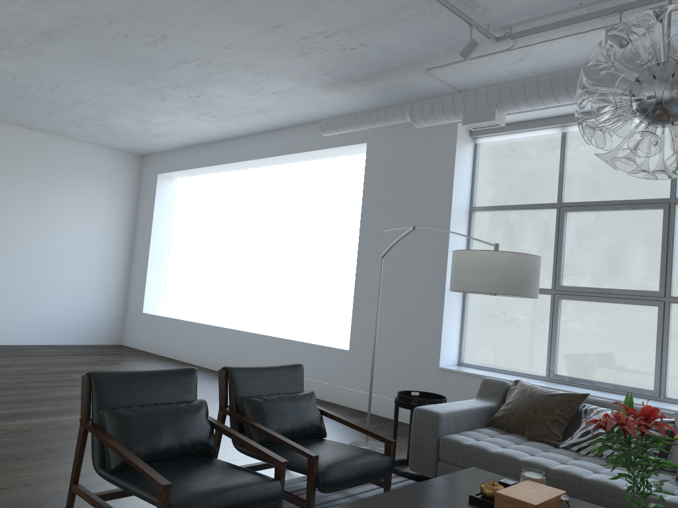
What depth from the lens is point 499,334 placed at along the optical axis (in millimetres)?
16077

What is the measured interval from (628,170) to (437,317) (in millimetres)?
3747

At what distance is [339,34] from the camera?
4.62 meters

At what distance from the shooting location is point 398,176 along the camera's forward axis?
20.0 ft

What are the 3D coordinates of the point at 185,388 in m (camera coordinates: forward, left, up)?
(3.33, 0.87, -0.76)

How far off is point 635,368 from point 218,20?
54.8 ft

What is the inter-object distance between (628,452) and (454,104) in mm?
3586

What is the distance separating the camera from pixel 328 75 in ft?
18.1

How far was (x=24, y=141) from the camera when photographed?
8730mm

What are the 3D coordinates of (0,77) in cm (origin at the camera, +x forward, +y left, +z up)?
(643, 371, 194)

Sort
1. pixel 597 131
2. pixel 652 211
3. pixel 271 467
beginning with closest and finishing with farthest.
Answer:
pixel 597 131 → pixel 271 467 → pixel 652 211

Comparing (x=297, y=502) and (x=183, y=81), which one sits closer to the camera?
(x=297, y=502)

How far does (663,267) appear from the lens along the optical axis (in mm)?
4573

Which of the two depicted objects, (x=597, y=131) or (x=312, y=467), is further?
(x=312, y=467)

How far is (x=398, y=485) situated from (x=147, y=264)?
6.90 m

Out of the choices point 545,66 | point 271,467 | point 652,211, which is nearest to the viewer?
point 271,467

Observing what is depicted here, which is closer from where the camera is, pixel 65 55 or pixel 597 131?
pixel 597 131

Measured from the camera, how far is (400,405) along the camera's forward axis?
4036 millimetres

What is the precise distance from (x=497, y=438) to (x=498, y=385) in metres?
0.66

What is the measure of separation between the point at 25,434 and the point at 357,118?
3.85m

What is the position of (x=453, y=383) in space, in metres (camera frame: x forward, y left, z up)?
(5.39, -1.05, -1.19)

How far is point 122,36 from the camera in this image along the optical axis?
503 centimetres

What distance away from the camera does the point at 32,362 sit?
7322 millimetres
